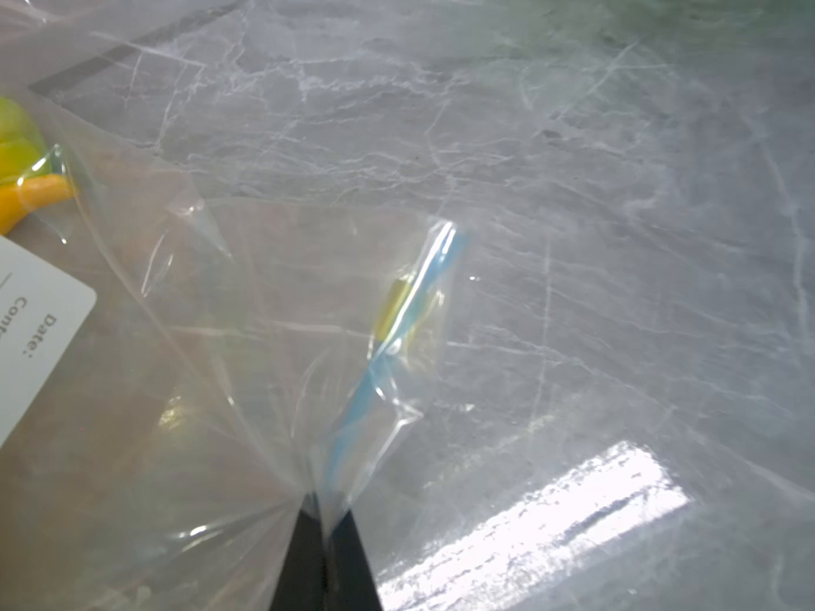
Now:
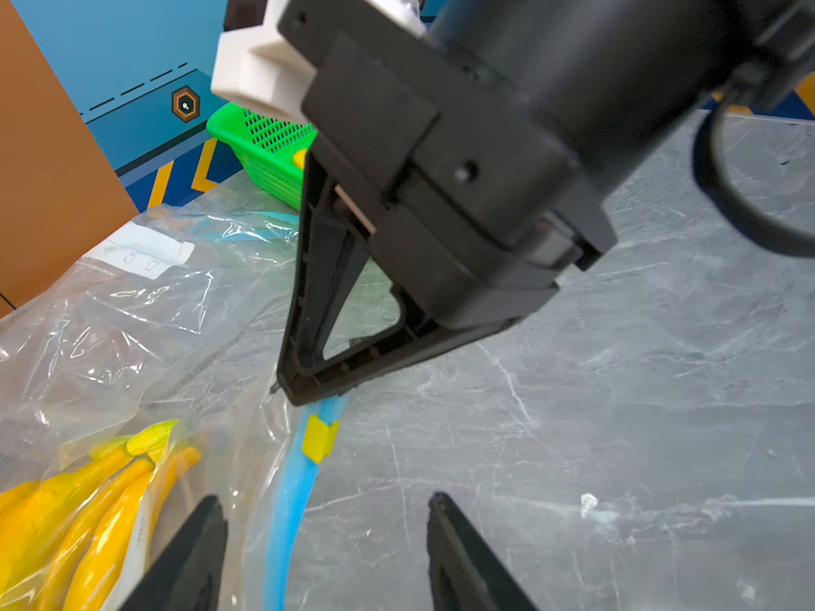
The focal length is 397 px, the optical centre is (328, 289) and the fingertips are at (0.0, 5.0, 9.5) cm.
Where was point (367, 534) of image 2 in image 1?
[468, 409]
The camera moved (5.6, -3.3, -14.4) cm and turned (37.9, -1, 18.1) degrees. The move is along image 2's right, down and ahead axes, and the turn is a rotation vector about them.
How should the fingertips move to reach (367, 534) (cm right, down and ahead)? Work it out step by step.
Same point in image 1: (468, 409)
Lens distortion: small
With the camera's turn undone = (468, 409) rotated by (-37.9, 1, -18.1) degrees = (663, 739)
Parallax in x = 663 - 367 = 296 px
Pixels from centre = 663 - 328 = 335 px
Depth = (focal length × move right - pixels from centre × move ahead) / parallax = (397 × 5.6 - 335 × (-14.4)) / 296 = (2223.2 - (-4824)) / 296 = 7047.2 / 296 = 23.8 cm
Right of the camera ≈ 2.4 cm
Down from the camera ≈ 13.8 cm
Offset = (right, down, depth) - fingertips = (2.4, 13.8, 23.8) - (0.0, 5.0, 9.5) = (2.4, 8.8, 14.3) cm
If I closed now, would that point be between the fingertips? no
